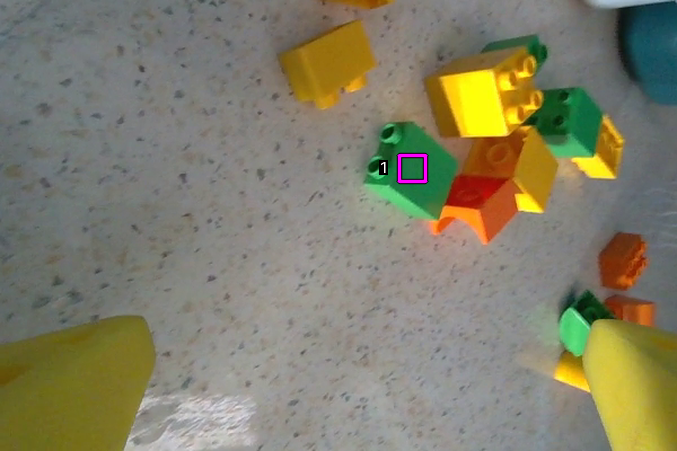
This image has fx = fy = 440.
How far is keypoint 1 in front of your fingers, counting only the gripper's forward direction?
I'd say 10 cm.

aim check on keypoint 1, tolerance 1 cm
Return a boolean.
false

